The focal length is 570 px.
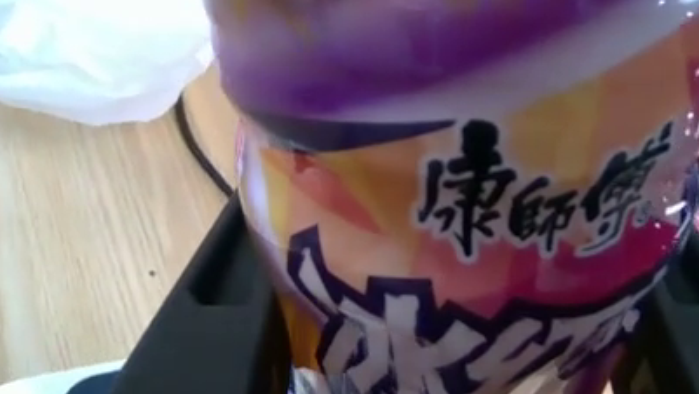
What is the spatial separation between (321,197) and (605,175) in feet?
0.10

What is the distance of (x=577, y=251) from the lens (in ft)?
0.21

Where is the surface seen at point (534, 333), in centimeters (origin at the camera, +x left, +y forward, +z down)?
(-2.3, 7.0, 1.7)

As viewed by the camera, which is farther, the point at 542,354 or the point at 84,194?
the point at 84,194

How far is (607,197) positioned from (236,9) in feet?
0.14

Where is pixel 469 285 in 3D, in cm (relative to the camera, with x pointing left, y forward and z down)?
(-1.4, 6.5, 1.0)

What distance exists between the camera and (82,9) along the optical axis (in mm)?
179

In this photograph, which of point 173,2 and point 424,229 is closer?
point 424,229

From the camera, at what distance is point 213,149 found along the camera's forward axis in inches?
14.22

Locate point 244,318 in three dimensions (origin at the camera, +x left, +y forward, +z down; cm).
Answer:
(1.4, 8.0, 1.6)

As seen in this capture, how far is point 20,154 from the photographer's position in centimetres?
21.9

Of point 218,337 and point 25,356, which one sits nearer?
point 218,337

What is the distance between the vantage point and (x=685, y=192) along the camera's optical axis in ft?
0.22

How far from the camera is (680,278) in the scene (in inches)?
3.26

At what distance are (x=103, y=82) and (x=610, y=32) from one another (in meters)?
0.20

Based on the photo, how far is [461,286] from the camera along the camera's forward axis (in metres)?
0.07

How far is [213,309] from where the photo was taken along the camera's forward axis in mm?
82

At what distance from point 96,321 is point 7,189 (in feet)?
0.18

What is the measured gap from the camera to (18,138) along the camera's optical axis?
223 millimetres

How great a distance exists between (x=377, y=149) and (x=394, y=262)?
0.01m

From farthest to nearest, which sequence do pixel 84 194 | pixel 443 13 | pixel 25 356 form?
pixel 84 194 → pixel 25 356 → pixel 443 13

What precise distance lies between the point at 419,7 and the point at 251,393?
51 mm

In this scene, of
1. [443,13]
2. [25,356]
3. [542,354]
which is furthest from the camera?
[25,356]
